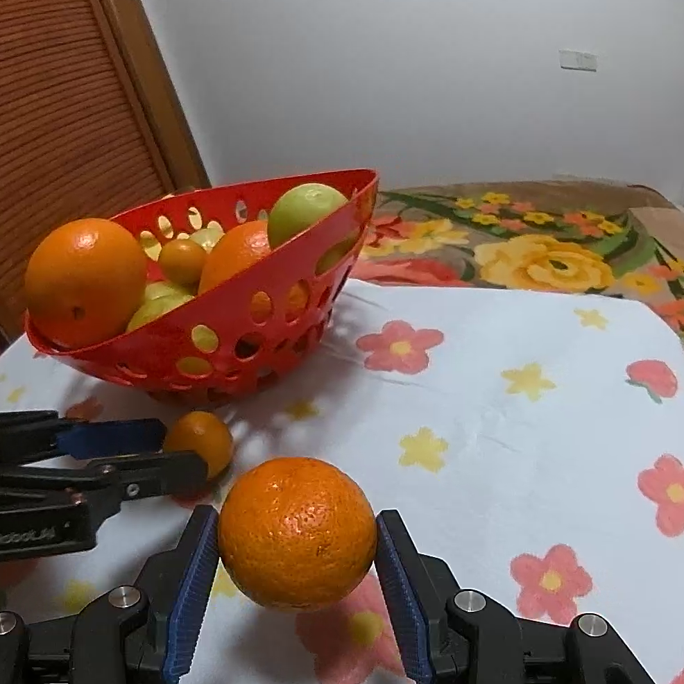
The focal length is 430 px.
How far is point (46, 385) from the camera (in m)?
0.35
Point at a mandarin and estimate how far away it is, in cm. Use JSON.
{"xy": [207, 435], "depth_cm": 20.6}
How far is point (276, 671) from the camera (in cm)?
14.1
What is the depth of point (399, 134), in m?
1.66
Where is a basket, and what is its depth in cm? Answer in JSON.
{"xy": [236, 362], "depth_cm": 21.1}
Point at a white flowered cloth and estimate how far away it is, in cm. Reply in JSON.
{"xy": [515, 432], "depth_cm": 19.0}
